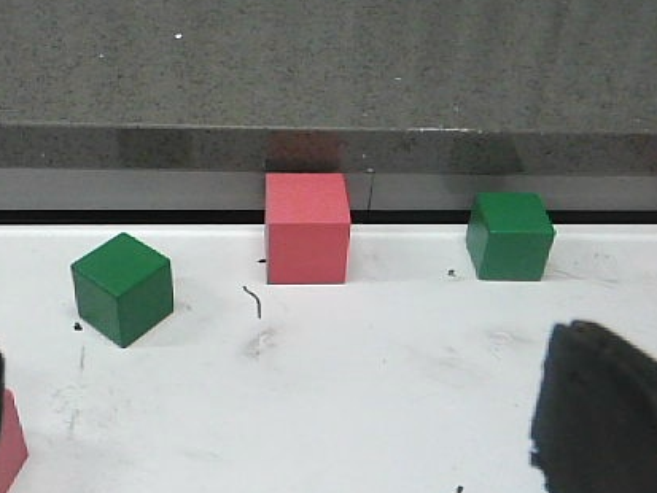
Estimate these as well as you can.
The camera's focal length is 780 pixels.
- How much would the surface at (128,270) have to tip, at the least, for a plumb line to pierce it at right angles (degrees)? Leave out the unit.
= 2
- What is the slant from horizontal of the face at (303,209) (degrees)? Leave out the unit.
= 2
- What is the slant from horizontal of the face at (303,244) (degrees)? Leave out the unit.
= 89
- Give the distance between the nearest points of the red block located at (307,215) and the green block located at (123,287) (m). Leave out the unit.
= 0.07
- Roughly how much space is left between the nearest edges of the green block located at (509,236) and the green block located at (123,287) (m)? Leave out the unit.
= 0.22
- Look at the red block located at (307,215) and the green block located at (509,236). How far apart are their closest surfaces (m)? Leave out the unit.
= 0.10
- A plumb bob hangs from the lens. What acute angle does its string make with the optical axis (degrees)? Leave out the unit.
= 50
